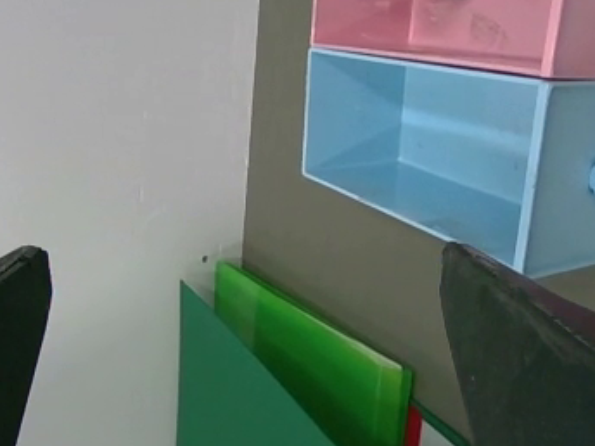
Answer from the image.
In camera coordinates, the spot at pixel (x=537, y=121) has a depth of 9.6 inches.
The spot at pixel (x=495, y=377) lies at roughly 4.8 inches from the camera.
For the spot at pixel (x=507, y=286) versus the spot at pixel (x=568, y=280), closer to the camera is the spot at pixel (x=507, y=286).
Between the spot at pixel (x=260, y=248) and the spot at pixel (x=97, y=7), the lens is nearest to the spot at pixel (x=97, y=7).
A string stretched from the spot at pixel (x=260, y=248) to the spot at pixel (x=537, y=121) would measure 14.8 inches.
